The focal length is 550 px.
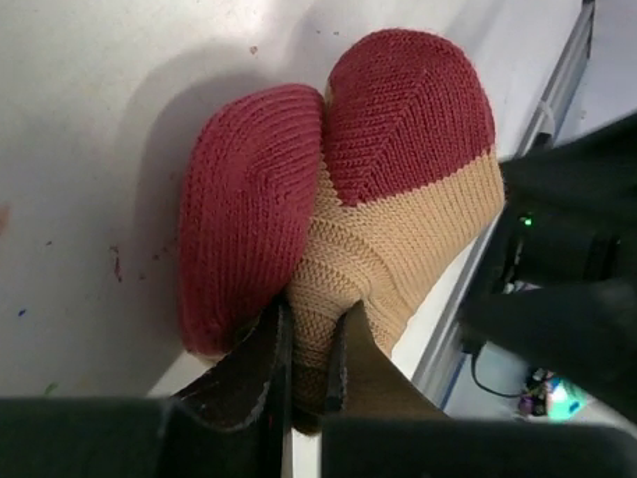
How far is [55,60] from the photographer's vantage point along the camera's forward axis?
96 millimetres

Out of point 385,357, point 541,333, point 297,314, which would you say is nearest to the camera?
point 385,357

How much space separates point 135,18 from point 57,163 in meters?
0.03

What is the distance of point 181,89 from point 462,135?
0.218ft

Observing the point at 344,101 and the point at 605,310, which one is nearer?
the point at 344,101

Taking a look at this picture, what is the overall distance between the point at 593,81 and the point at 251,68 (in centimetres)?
60.3

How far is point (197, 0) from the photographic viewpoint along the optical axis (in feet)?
0.39

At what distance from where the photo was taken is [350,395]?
0.08 meters

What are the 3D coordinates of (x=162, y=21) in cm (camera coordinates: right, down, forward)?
(-3.2, -4.4, 11.3)

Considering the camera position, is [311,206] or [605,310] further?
[605,310]

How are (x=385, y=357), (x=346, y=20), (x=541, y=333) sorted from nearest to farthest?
(x=385, y=357)
(x=346, y=20)
(x=541, y=333)

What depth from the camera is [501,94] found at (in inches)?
13.36

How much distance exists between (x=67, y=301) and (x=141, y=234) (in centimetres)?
2.1

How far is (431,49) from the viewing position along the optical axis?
12.6 cm

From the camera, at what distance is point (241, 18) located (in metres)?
0.13

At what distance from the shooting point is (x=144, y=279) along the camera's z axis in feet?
0.41

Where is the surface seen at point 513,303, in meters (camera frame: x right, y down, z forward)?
(0.079, 0.026, 0.216)

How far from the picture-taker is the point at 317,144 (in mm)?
126

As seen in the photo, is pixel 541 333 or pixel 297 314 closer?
pixel 297 314

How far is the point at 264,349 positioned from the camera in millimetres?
102

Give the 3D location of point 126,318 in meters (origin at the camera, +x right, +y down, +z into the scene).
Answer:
(-0.043, 0.018, 0.124)

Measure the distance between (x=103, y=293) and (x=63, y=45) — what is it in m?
0.05

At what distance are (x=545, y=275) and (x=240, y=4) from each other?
0.35 metres
